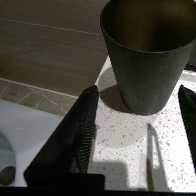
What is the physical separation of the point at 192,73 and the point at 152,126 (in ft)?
0.32

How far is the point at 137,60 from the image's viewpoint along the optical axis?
117 millimetres

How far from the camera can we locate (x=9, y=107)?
557 millimetres

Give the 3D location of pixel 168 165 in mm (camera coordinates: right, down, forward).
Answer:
(74, 71, 173)

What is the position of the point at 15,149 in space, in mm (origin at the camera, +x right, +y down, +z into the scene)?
(-212, 133, 489)

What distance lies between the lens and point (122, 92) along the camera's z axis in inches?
7.26

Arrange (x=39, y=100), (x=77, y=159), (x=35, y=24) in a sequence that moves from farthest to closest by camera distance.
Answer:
(x=39, y=100) > (x=35, y=24) > (x=77, y=159)

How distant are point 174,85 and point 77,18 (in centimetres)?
19.9

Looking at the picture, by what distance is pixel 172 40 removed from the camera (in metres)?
0.15

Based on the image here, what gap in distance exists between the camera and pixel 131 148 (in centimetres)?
19.1

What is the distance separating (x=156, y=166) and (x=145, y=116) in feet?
0.19

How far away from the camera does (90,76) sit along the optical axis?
1.437ft

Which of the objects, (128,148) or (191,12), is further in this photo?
(128,148)

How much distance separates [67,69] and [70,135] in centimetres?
37.9

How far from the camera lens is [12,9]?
0.33m

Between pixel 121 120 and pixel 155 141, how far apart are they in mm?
47

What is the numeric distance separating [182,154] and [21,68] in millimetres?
505

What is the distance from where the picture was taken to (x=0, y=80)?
68.2 cm

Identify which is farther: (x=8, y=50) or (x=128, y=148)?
(x=8, y=50)

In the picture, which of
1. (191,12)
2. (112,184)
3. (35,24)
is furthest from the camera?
(35,24)

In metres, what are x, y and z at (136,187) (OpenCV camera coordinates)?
(0.038, 0.090, 0.170)

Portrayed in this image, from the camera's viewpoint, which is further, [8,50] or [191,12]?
[8,50]

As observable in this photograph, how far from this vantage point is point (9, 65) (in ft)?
1.84
